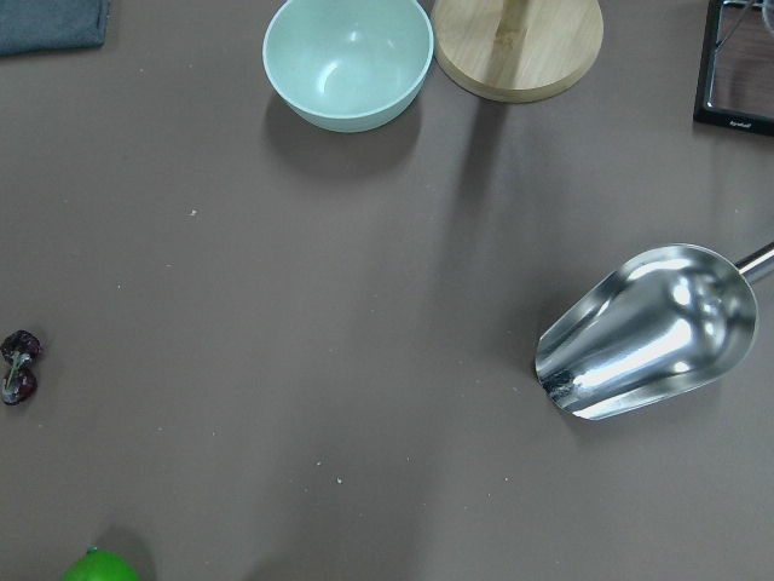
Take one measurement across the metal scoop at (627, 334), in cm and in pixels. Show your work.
Physical size ≈ 15.1 cm
Edge pixels: (534, 367), (752, 291)
Apparent size = sqrt((752 - 534)^2 + (367 - 291)^2) = 231 px
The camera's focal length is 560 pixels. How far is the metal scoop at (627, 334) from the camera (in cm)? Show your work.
Depth = focal length * physical size / apparent size = 560 * 15.1 / 231 = 36.6 cm
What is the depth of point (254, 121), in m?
0.49
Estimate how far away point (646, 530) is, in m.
0.38
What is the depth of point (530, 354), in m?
0.42
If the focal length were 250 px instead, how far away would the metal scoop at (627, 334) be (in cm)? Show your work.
Depth = focal length * physical size / apparent size = 250 * 15.1 / 231 = 16.3 cm
